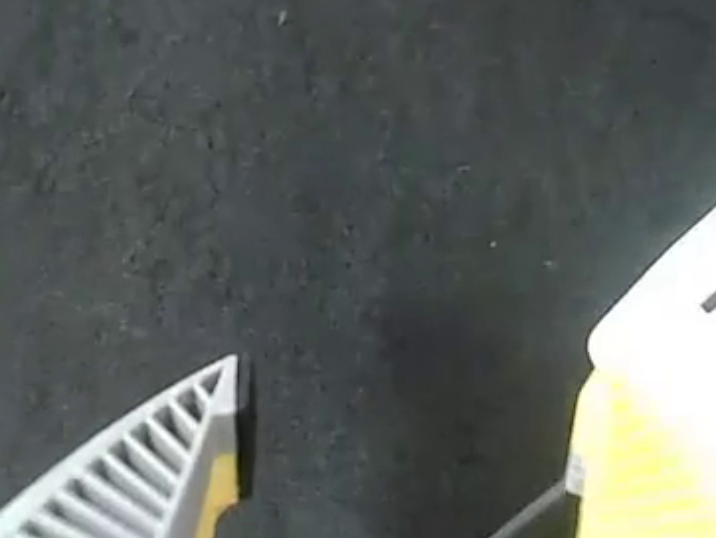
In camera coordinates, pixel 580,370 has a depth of 142 mm.
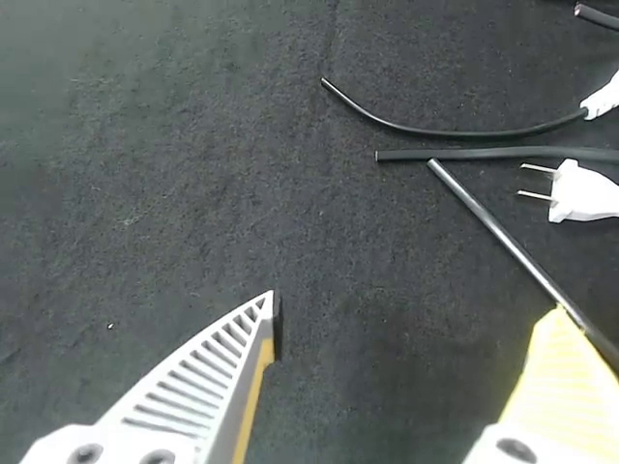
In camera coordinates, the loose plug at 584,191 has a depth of 172 mm.
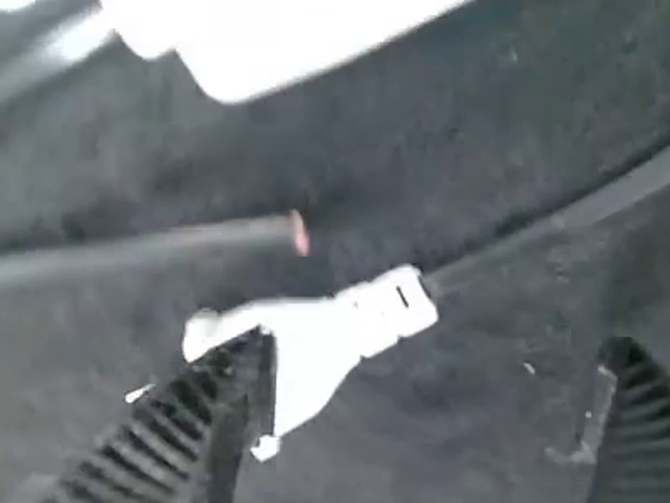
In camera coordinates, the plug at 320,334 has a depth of 135 mm.
